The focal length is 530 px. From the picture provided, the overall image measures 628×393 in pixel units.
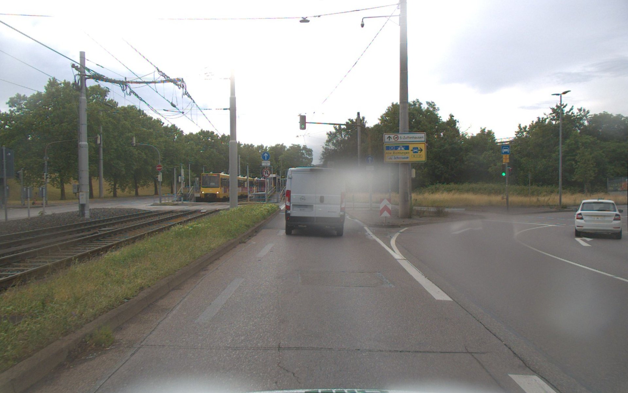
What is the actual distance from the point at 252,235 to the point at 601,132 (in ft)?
243

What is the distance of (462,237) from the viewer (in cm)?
1807

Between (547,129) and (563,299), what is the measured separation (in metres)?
64.5

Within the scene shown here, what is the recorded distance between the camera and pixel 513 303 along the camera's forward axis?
7344 millimetres

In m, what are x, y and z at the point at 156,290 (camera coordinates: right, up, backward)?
(-2.20, -1.25, -7.14)

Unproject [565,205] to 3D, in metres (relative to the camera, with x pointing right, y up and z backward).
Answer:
(18.49, -0.90, -39.60)

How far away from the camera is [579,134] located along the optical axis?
205ft

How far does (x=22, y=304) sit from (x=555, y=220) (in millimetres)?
28739

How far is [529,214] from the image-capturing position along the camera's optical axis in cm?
3426

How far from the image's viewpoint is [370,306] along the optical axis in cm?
692

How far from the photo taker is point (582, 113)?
7160 centimetres

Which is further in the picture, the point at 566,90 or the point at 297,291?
the point at 566,90

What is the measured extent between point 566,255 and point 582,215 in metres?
8.34

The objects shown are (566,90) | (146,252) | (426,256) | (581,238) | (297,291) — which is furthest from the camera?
(566,90)

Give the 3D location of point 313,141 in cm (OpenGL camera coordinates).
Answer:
(-67, 576, -6232)

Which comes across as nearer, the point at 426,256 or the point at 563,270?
the point at 563,270

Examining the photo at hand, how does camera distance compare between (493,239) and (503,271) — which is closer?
(503,271)

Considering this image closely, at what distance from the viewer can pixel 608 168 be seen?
62.5m

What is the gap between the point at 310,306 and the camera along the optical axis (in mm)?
6823

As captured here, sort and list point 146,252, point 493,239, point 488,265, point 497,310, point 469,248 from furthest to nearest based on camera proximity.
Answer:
point 493,239, point 469,248, point 488,265, point 146,252, point 497,310

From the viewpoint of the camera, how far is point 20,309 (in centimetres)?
569

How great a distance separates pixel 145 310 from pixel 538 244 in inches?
508

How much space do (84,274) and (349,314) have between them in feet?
13.8
